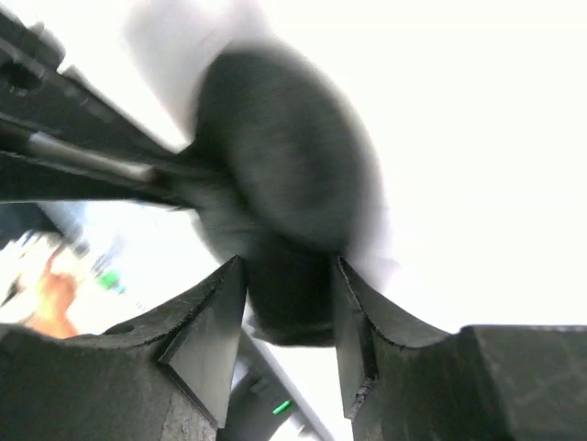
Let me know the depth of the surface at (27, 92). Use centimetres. around 9 centimeters
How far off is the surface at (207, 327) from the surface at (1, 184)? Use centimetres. around 7 centimeters
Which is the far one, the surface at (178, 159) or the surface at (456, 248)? the surface at (178, 159)
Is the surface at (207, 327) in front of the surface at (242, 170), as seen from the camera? yep
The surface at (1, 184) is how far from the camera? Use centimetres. around 10 centimeters
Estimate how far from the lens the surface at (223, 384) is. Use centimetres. around 11 centimeters
